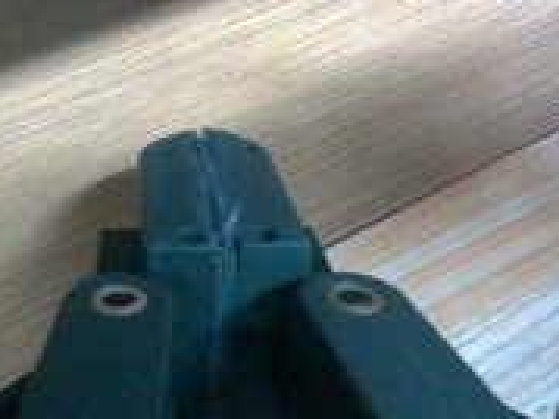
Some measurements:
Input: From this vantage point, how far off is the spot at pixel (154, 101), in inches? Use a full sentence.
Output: In camera coordinates, the spot at pixel (154, 101) has a depth of 5.0 in.
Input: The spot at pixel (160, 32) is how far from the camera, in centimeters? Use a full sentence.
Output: The z-distance from the camera to the spot at pixel (160, 32) is 13.5 cm.
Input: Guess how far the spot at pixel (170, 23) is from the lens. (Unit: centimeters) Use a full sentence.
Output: From the viewpoint of this photo, the spot at pixel (170, 23) is 13.7 cm away.
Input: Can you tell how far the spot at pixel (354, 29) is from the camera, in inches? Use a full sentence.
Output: Along the camera's viewing axis, the spot at pixel (354, 29) is 5.7 in out.
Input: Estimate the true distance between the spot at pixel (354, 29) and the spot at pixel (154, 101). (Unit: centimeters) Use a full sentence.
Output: The spot at pixel (354, 29) and the spot at pixel (154, 101) are 4.5 cm apart.
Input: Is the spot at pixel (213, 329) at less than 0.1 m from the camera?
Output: yes
